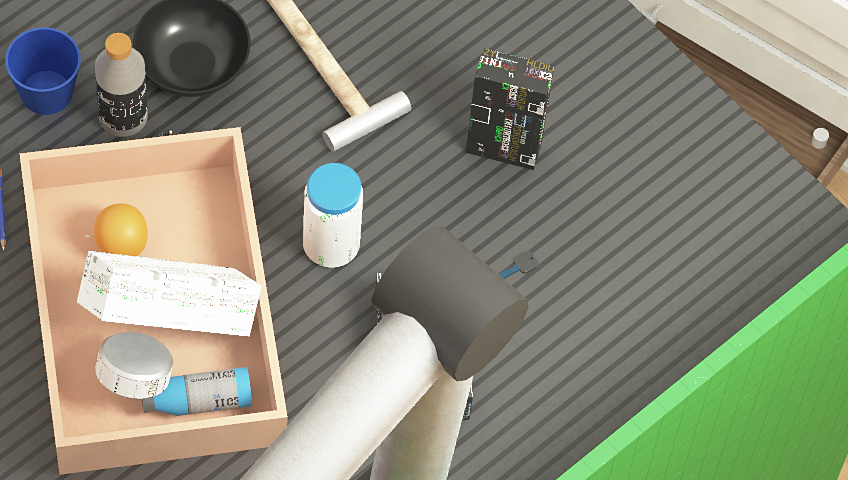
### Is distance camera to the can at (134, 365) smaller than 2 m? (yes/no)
no

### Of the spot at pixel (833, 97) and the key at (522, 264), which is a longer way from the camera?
the spot at pixel (833, 97)

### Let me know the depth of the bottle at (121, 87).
3.67 m

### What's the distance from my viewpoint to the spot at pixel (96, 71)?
3.68 m

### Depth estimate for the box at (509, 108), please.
3.67 m

